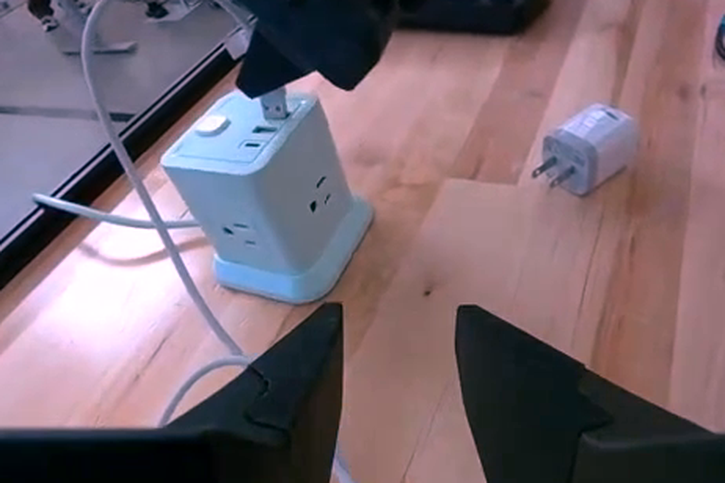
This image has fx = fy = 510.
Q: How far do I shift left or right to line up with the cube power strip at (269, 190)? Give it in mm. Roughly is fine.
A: Left: 52 millimetres
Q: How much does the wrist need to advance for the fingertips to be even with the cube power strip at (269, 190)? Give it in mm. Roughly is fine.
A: 141 millimetres
